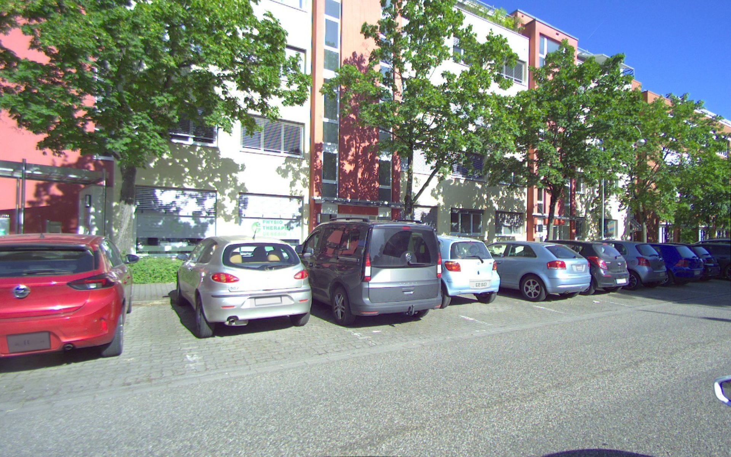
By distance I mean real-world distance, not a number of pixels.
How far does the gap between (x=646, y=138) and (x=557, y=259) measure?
2073cm

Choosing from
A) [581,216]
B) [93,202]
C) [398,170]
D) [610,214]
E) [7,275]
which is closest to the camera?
[7,275]

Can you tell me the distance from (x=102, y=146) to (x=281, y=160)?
7.57 m

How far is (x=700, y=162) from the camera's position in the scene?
885 inches

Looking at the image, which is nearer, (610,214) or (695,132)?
(695,132)

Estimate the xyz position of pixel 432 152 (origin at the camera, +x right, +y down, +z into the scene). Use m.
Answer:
(3.10, -3.68, 18.16)

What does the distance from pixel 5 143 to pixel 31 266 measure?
1871cm

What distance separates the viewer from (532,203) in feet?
84.9

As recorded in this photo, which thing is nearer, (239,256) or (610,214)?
(239,256)

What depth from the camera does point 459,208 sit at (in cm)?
2324

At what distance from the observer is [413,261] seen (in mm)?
6396

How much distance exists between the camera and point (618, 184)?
28045mm

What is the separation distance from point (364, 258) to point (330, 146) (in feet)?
43.0

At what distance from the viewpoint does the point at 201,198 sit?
1571cm

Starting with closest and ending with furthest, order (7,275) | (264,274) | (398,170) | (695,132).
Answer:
1. (7,275)
2. (264,274)
3. (398,170)
4. (695,132)

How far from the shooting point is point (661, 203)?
25.6 metres

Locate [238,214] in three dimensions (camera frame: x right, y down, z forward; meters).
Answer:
(-5.74, -0.72, 16.57)

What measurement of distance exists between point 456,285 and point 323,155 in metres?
13.6

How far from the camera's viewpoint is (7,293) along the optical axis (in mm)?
3775

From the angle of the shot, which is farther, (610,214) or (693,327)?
(610,214)

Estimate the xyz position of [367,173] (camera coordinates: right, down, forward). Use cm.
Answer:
(-4, -282, 1909)

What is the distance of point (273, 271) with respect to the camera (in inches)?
215

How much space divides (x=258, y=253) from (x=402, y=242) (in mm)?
2629
